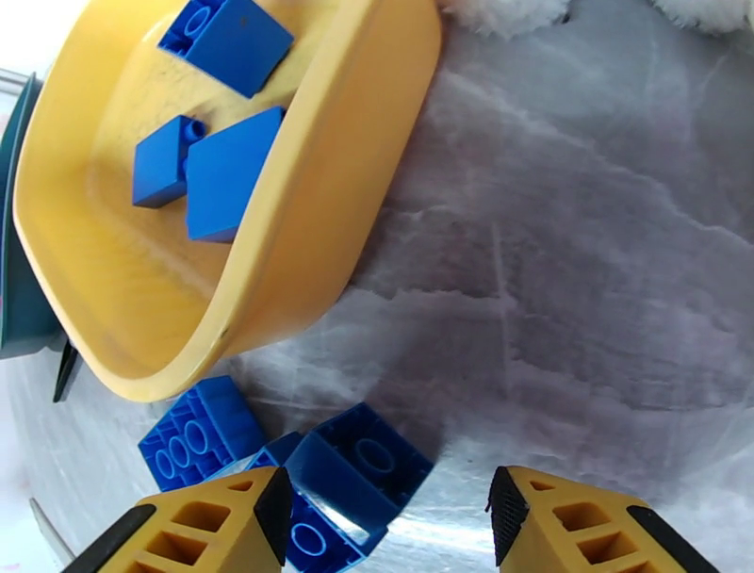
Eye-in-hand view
> To get the blue brick at column 229, row 39 centred in the shot as soon as possible, should the camera turn right or left? Return JSON.
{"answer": "left"}
> With x growing to the right, is centre_x minus the blue brick at column 229, row 39's x less than zero? Return JSON.
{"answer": "no"}
